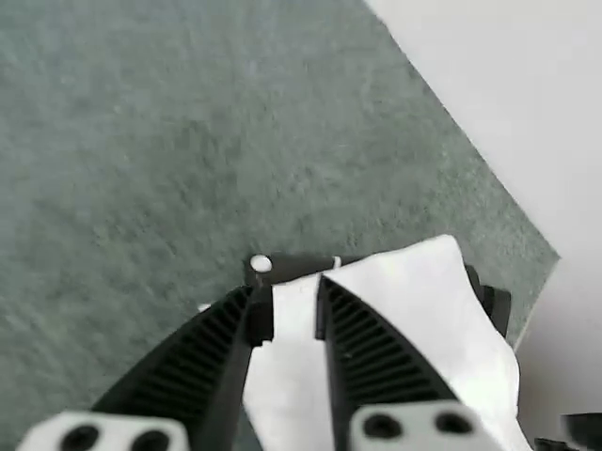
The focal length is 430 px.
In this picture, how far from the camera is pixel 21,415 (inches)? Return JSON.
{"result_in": 8.5}
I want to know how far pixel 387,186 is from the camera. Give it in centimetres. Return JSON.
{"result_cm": 37.6}
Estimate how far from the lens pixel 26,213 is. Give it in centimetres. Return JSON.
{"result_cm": 25.5}
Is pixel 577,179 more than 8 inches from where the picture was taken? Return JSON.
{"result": true}
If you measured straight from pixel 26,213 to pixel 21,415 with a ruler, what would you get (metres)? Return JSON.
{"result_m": 0.112}
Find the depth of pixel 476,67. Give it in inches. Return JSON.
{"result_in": 17.1}
